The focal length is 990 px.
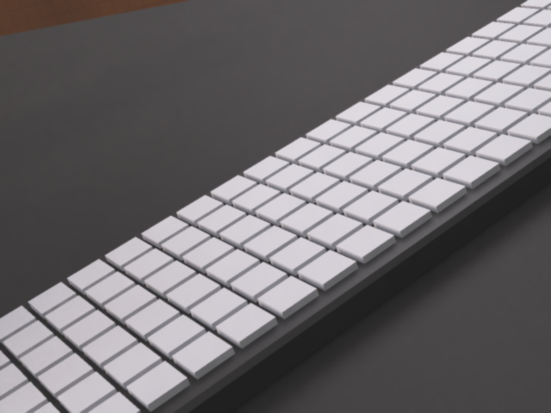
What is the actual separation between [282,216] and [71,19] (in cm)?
297.6

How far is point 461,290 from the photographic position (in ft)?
1.161

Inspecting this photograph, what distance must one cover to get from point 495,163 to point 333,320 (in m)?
0.098

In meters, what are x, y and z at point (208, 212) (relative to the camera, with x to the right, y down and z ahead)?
(-0.029, 0.002, 0.433)

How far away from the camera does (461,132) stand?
0.423 metres

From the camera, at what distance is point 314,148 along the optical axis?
1.500ft

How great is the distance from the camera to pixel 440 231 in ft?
1.207

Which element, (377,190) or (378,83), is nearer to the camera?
(377,190)

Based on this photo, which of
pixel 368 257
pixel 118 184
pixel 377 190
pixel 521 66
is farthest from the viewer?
pixel 118 184

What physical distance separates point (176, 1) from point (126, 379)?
291.1cm

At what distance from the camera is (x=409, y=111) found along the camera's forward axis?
462 millimetres

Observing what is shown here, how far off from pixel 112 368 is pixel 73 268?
0.412ft

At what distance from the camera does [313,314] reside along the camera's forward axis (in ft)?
1.129

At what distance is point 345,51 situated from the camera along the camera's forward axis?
1.988 feet

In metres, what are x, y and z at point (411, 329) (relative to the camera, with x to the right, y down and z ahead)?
(0.047, 0.043, 0.343)

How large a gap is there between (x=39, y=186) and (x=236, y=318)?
0.837 ft

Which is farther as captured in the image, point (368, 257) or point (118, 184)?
point (118, 184)

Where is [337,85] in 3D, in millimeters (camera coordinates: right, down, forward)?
(35, -69, 561)

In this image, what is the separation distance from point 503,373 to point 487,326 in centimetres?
2.6

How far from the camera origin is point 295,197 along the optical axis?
1.374ft

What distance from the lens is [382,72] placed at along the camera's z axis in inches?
21.91

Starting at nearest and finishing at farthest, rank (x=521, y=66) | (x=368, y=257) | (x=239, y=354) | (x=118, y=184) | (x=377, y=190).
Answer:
(x=239, y=354) < (x=368, y=257) < (x=377, y=190) < (x=521, y=66) < (x=118, y=184)
